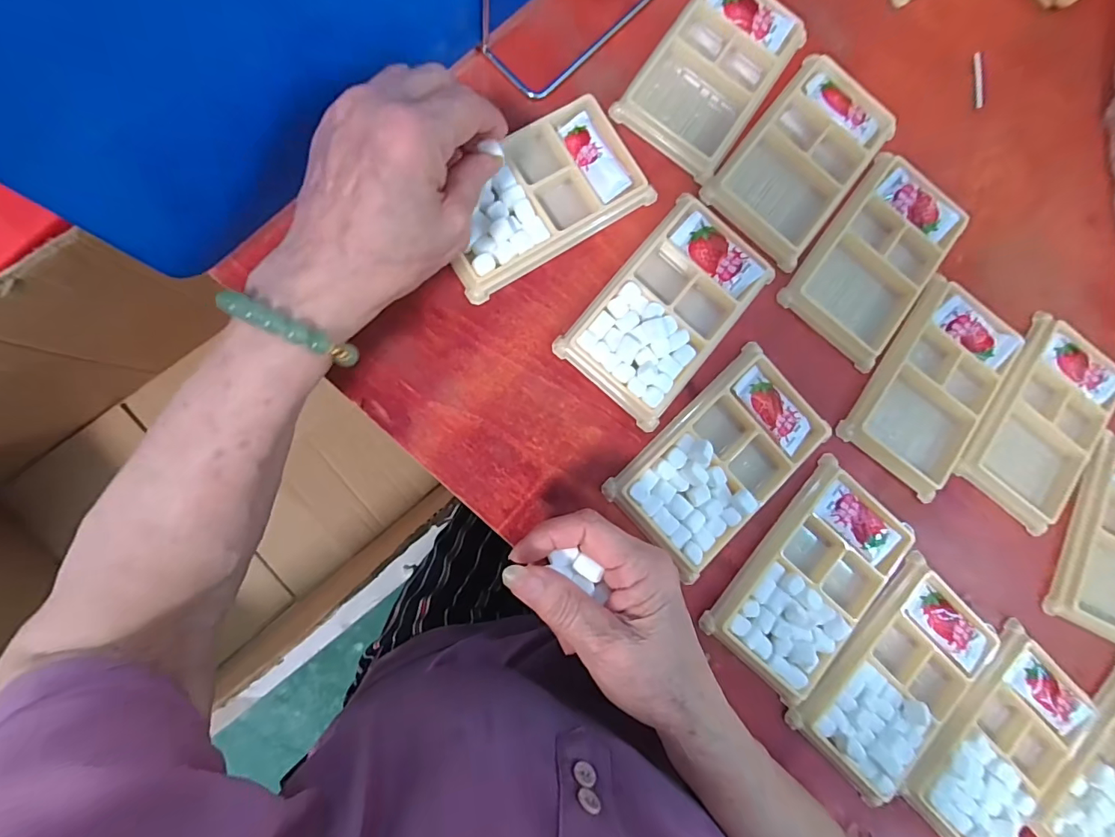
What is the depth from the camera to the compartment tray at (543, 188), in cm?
29.1
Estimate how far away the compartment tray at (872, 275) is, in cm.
31.7
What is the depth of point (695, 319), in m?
0.29
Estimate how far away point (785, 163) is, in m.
0.31
